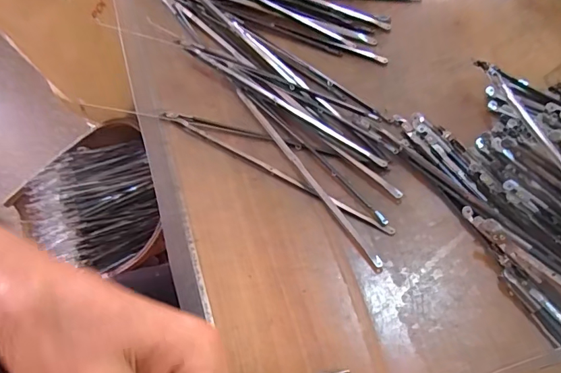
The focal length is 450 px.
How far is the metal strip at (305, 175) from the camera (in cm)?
30.1
